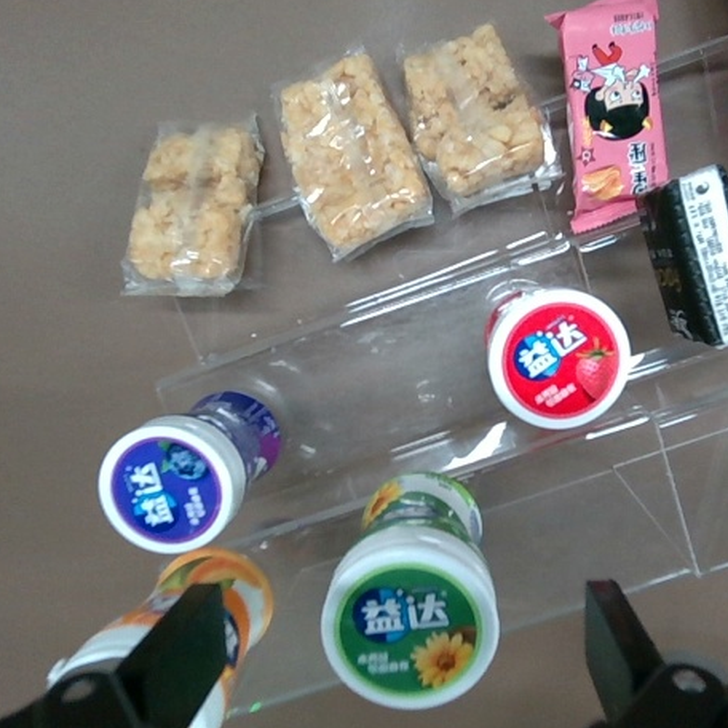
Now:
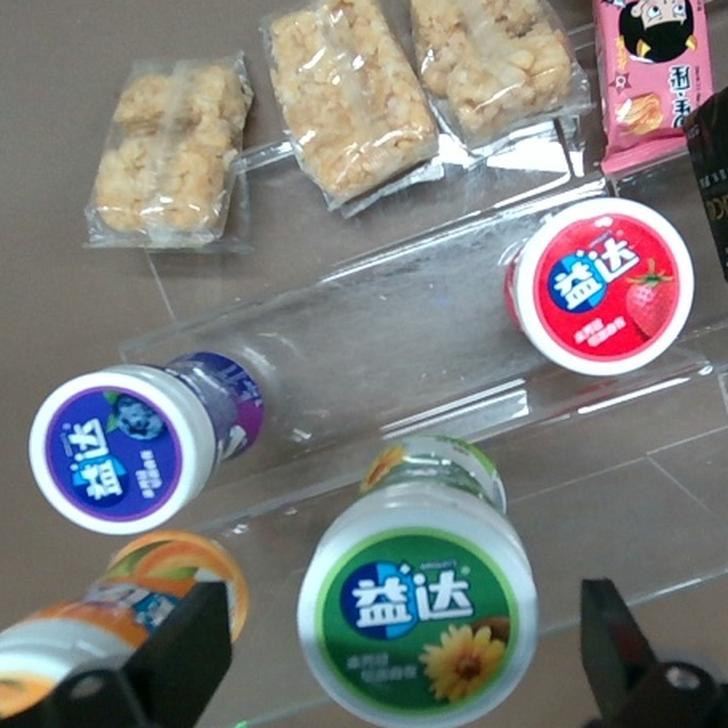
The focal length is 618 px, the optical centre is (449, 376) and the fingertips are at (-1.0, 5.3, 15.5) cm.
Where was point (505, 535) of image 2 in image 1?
[474, 566]
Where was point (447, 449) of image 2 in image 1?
[434, 485]
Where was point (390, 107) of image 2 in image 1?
[387, 172]
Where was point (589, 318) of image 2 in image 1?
[547, 384]
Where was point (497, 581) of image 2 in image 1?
[467, 602]
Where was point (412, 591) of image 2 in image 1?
[405, 608]
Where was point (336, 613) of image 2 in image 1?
[349, 625]
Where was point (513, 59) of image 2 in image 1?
[494, 133]
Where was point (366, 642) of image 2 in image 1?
[371, 644]
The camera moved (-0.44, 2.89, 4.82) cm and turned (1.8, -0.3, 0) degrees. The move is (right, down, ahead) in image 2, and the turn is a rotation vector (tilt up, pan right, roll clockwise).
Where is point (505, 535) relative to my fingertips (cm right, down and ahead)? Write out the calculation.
In image 1: (474, 566)
Lens distortion: small
With the camera's turn undone = (474, 566) rotated by (-1.8, 0.3, 0) degrees = (478, 588)
Parallax in y = 588 - 535 = 53 px
Pixels from centre = 588 - 376 = 212 px
Depth = (focal length * move down - pixels from centre * move ahead) / parallax = (618 * 2.89 - 212 * 4.82) / 53 = (1786.02 - 1021.84) / 53 = 764.18 / 53 = 14.4 cm
Right of the camera = (x - centre x) * depth / focal length = (505 - 449) * 14.4 / 618 = 1.3 cm
Down from the camera = (y - centre y) * depth / focal length = (535 - 376) * 14.4 / 618 = 3.7 cm
Offset = (right, down, depth) - fingertips = (1.3, 3.7, 14.4) - (-1.0, 5.3, 15.5) = (2.3, -1.6, -1.1) cm
If I closed now, would that point be between the fingertips? maybe
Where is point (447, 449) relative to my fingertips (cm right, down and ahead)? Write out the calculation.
In image 1: (434, 485)
Lens distortion: small
With the camera's turn undone = (434, 485) rotated by (-1.8, 0.3, 0) degrees = (437, 505)
Parallax in y = 505 - 449 = 56 px
Pixels from centre = 505 - 376 = 129 px
Depth = (focal length * move down - pixels from centre * move ahead) / parallax = (618 * 2.89 - 129 * 4.82) / 56 = (1786.02 - 621.78) / 56 = 1164.24 / 56 = 20.8 cm
Right of the camera = (x - centre x) * depth / focal length = (447 - 449) * 20.8 / 618 = -0.1 cm
Down from the camera = (y - centre y) * depth / focal length = (449 - 376) * 20.8 / 618 = 2.5 cm
Offset = (right, down, depth) - fingertips = (-0.1, 2.5, 20.8) - (-1.0, 5.3, 15.5) = (0.9, -2.8, 5.3) cm
If I closed now, would that point be between the fingertips? no
